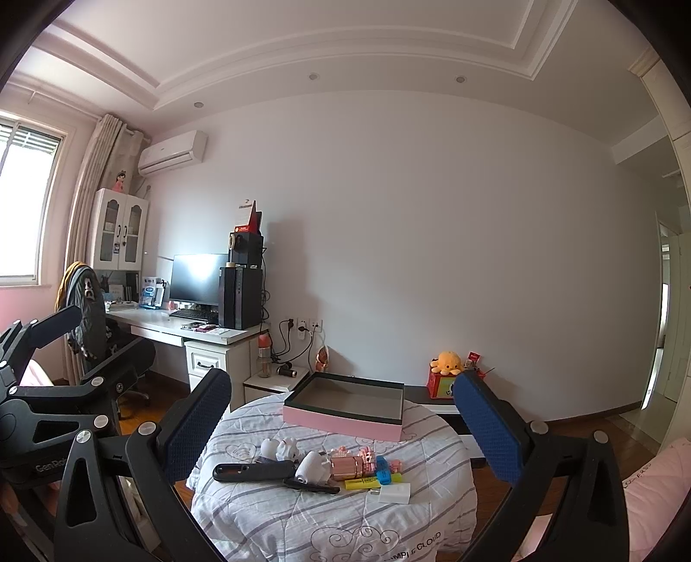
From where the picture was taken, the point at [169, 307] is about 1.93 m away.
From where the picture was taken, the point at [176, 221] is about 1.98 m away.
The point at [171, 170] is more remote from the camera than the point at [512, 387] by 0.45 m.
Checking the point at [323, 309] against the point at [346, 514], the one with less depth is the point at [346, 514].
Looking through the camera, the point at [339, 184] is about 1.72 m away.
